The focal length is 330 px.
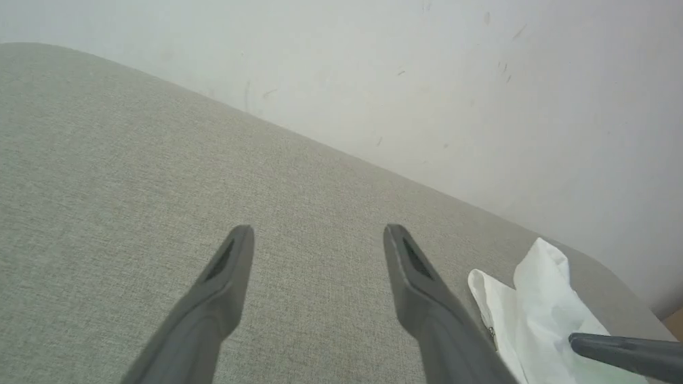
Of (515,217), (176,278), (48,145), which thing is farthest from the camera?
(515,217)

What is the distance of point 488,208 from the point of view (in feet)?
2.454

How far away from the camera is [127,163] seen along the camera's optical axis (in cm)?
25.8

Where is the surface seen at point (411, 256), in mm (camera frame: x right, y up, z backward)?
(19, -17, -91)

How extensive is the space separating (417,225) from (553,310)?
152mm

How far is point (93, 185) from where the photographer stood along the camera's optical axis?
0.743 feet

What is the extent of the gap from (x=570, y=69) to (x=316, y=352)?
63.6 cm

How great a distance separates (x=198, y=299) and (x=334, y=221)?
0.238 metres

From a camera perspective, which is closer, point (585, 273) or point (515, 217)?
point (585, 273)

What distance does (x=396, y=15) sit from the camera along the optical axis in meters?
0.522

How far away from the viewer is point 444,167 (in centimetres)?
68.6

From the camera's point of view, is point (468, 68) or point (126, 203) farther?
point (468, 68)

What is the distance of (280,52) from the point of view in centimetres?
55.2

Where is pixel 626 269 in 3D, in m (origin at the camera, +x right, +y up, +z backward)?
(0.752, -0.206, -0.877)

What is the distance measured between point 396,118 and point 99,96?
1.510 ft

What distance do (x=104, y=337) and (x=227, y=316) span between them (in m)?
0.135

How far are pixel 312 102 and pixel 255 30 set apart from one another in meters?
0.152

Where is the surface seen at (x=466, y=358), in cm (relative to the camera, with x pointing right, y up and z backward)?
(2.3, -3.1, -6.2)

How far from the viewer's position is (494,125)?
634 mm

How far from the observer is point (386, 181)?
439 mm

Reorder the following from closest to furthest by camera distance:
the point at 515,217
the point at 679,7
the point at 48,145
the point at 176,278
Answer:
the point at 176,278 < the point at 48,145 < the point at 679,7 < the point at 515,217

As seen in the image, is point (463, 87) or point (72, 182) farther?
point (463, 87)

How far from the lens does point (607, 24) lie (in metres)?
0.532
